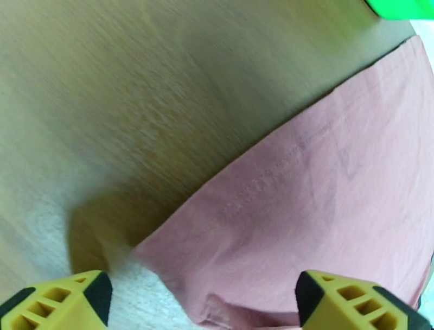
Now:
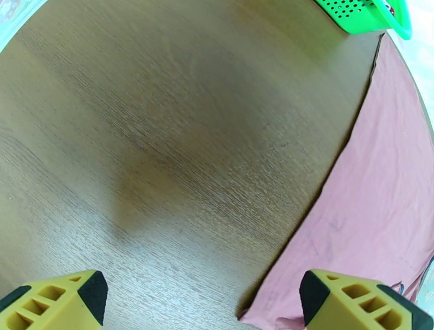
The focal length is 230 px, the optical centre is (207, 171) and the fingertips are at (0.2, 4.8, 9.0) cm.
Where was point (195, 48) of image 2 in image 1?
[185, 5]
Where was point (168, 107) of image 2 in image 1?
[137, 95]
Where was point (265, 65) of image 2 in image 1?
[291, 39]
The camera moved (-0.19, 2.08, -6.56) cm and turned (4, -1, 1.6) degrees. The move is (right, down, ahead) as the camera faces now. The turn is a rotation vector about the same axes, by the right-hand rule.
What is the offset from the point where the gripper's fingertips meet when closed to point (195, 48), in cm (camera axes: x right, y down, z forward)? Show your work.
In image 1: (185, 5)
Lens distortion: too large to triangulate
Depth ≈ 16.5 cm
Right of the camera ≈ -1.0 cm
Down from the camera ≈ -9.9 cm
Offset = (right, down, depth) − fingertips = (-1.0, -9.9, 16.5) − (0.2, 4.8, 9.0) = (-1.2, -14.7, 7.5) cm
Would the fingertips close on that exact spot? no
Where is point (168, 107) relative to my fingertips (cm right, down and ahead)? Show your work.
In image 1: (137, 95)
Lens distortion: too large to triangulate
Depth ≈ 16.2 cm
Right of the camera ≈ -2.8 cm
Down from the camera ≈ -4.7 cm
Offset = (right, down, depth) − fingertips = (-2.8, -4.7, 16.2) − (0.2, 4.8, 9.0) = (-3.0, -9.5, 7.2) cm
Would the fingertips close on that exact spot? no
